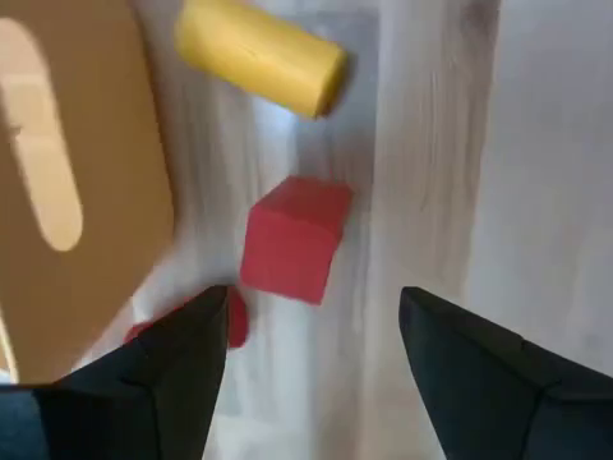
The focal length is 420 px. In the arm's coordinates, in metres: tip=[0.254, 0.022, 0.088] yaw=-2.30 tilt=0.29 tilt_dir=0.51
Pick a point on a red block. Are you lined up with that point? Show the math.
Red block: at (296, 237)
Spot straight below the gripper: (337, 265)
Error right in the picture ≈ -0.014 m
Error up in the picture ≈ 0.009 m
Picture right, in the arm's axes = (cos(yaw), sin(yaw)) = (cos(-2.30), sin(-2.30)) = (-0.666, -0.746)
Picture up, in the arm's axes = (-sin(yaw), cos(yaw)) = (0.746, -0.666)
Move = error right × picture right + error up × picture up = -0.014 × (-0.666, -0.746) + 0.009 × (0.746, -0.666) = (0.016, 0.004) m
Target = tip + move = (0.254, 0.022) + (0.016, 0.004) = (0.270, 0.026) m
Length of the move = √(0.016² + 0.004²) = 0.016 m
Lined up (within 0.02 m)? 0.016 < 0.02, so yes
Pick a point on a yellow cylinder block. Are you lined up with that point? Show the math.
Yellow cylinder block: at (259, 58)
Spot straight below the gripper: (337, 265)
Error right in the picture ≈ -0.034 m
Error up in the picture ≈ 0.070 m
Picture right, in the arm's axes = (cos(yaw), sin(yaw)) = (cos(-2.30), sin(-2.30)) = (-0.666, -0.746)
Picture up, in the arm's axes = (-sin(yaw), cos(yaw)) = (0.746, -0.666)
Move = error right × picture right + error up × picture up = -0.034 × (-0.666, -0.746) + 0.070 × (0.746, -0.666) = (0.075, -0.021) m
Target = tip + move = (0.254, 0.022) + (0.075, -0.021) = (0.329, 0.001) m
Length of the move = √(0.075² + (-0.021)²) = 0.078 m
Lined up (within 0.02 m)? 0.078 ≥ 0.02, so no
